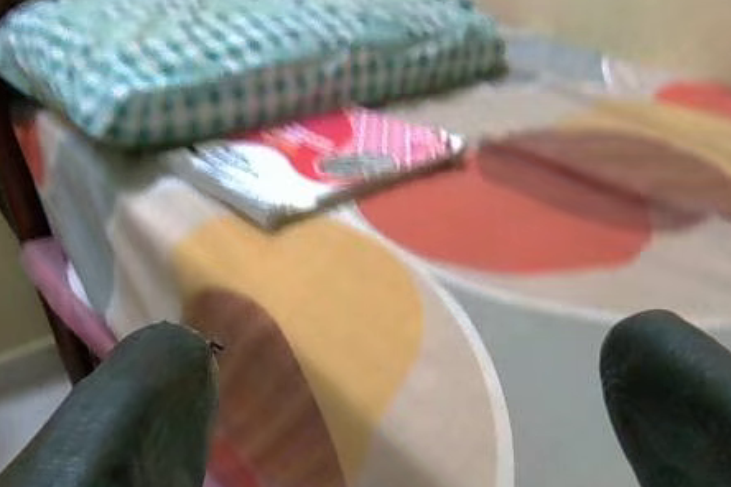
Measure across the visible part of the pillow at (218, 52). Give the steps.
True size: about 63.1 cm
Edges: (10, 83), (481, 14)
Size in the image = sqrt((481 - 10)^2 + (83 - 14)^2) = 476 px
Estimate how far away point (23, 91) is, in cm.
84.7
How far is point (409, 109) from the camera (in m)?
0.863
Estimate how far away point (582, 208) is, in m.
0.649
